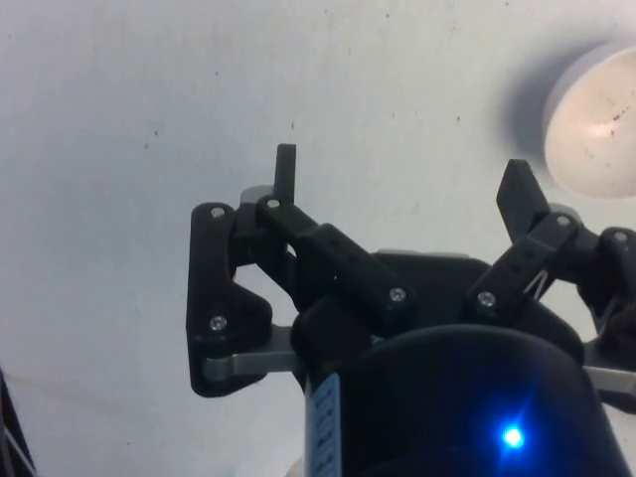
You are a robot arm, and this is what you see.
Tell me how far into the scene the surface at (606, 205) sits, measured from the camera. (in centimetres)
51.8 centimetres

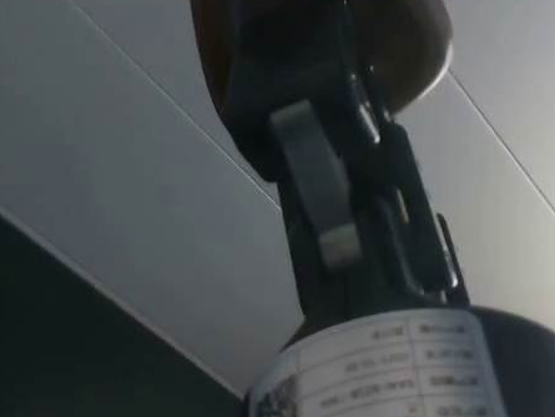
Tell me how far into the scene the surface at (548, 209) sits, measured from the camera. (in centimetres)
154.2 centimetres

